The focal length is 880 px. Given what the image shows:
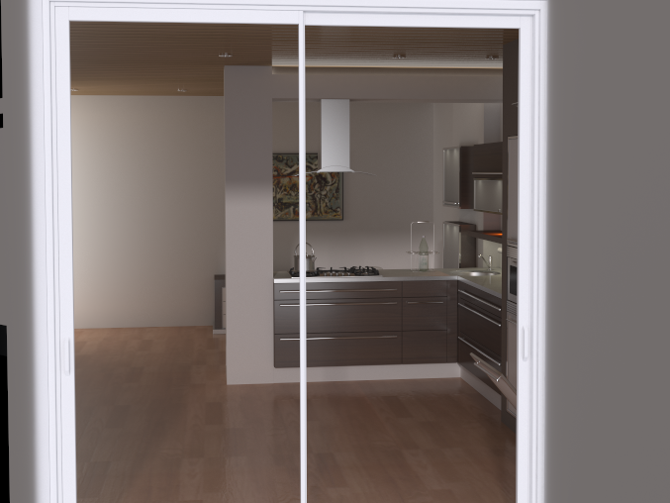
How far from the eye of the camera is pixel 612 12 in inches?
162

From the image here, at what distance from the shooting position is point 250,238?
7.43m

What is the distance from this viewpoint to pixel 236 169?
7.36 meters

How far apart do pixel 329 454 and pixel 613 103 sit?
285 centimetres

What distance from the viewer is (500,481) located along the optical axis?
17.1ft

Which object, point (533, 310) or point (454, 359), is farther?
point (454, 359)

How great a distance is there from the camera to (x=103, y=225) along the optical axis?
33.2 feet

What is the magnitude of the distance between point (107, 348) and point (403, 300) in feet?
10.9

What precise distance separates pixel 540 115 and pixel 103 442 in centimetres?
364

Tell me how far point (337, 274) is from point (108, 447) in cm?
255

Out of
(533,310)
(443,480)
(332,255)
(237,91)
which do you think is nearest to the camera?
(533,310)

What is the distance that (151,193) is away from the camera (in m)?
10.2

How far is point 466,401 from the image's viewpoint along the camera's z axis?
23.0ft

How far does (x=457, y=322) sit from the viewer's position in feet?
25.2

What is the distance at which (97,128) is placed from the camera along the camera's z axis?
1000cm

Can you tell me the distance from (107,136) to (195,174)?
1.10m

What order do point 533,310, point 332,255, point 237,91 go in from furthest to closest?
point 332,255 > point 237,91 > point 533,310

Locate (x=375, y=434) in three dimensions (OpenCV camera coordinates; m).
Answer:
(0.28, 1.25, 6.12)

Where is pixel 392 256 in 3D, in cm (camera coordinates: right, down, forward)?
(69, 6, 1063)

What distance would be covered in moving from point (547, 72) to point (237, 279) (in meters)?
3.95

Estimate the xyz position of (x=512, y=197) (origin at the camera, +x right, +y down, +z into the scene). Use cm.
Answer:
(123, -38, 612)

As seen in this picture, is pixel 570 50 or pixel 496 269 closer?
pixel 570 50

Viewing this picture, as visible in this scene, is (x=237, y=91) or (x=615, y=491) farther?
(x=237, y=91)
